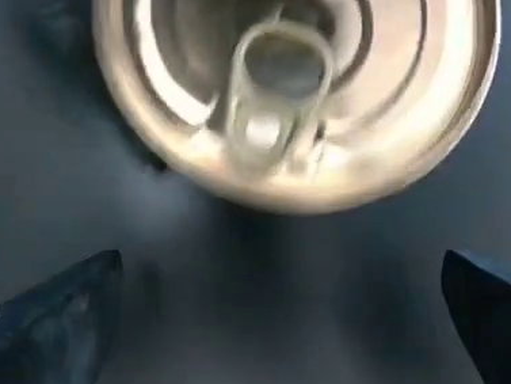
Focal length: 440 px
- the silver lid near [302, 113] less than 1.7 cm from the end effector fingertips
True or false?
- False
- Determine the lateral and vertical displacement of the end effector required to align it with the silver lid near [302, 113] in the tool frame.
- 0.1 cm right, then 3.9 cm up
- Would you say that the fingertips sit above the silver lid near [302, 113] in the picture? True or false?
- False
